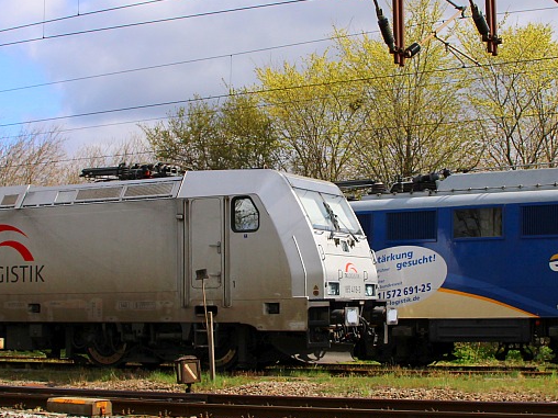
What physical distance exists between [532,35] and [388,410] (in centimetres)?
2320

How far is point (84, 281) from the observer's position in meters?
17.7

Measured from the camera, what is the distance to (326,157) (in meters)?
36.1

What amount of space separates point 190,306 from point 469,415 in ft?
23.5

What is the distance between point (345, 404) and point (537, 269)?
691cm

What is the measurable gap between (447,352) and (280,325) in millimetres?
5361

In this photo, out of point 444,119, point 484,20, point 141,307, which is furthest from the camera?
point 444,119

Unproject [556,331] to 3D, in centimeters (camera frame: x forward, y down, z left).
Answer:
(1765, 223, -503)

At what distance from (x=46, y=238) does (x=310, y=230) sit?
529 centimetres

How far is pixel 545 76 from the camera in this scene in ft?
103

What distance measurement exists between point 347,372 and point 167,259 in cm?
391

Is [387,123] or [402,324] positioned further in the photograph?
[387,123]

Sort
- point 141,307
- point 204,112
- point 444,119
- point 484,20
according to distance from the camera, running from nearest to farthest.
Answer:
point 484,20
point 141,307
point 444,119
point 204,112

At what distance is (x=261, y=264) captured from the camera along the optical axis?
16.0 metres

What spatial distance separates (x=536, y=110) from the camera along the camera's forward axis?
31647 millimetres

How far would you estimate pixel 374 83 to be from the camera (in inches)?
1325

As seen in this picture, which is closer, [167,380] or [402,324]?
[167,380]

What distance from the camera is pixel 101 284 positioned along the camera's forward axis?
17.5 metres

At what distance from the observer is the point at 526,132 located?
105ft

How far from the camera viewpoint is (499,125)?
3228 centimetres

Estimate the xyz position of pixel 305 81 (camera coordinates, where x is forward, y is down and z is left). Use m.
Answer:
(36.17, -4.73, -1.00)

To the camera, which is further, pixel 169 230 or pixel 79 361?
pixel 79 361

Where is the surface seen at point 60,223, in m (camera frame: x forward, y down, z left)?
(18.12, 0.25, 3.97)
